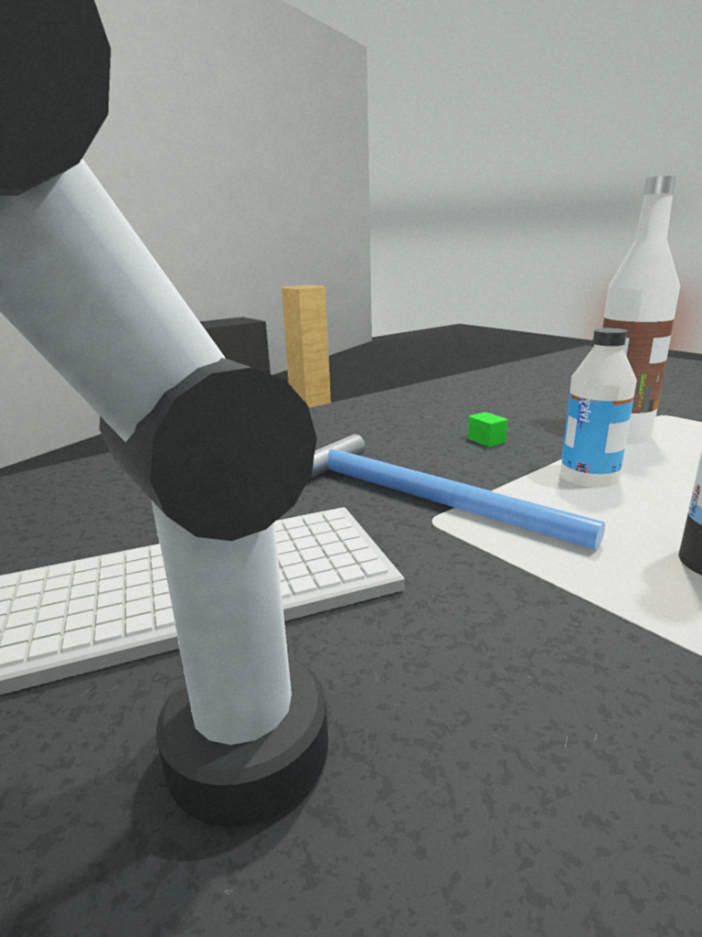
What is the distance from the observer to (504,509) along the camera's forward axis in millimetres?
497

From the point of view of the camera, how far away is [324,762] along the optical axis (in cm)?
27.8

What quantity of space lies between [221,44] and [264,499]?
164.98 inches

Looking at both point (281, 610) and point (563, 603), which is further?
point (563, 603)

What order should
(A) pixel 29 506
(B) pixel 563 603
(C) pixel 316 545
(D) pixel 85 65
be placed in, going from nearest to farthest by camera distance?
1. (D) pixel 85 65
2. (B) pixel 563 603
3. (C) pixel 316 545
4. (A) pixel 29 506

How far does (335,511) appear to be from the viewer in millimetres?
509

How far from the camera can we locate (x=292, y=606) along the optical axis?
386 mm

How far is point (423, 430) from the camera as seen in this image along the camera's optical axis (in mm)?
769

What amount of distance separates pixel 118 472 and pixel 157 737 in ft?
1.501

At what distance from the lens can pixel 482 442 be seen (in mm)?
708

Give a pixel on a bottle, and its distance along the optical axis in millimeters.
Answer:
(599, 413), 547 millimeters

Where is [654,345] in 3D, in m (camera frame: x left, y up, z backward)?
(-0.355, 0.144, -0.643)

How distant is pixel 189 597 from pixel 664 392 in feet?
3.017

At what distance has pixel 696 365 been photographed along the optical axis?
108.0 centimetres

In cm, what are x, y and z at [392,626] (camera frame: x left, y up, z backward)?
(-2.9, -11.0, -38.2)

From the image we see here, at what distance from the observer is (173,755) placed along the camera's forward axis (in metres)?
0.251

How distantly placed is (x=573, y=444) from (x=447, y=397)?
368 mm

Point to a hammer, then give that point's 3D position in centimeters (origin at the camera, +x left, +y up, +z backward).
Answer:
[458, 494], at (-10.3, -2.5, -52.5)

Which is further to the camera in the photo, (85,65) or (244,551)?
(244,551)
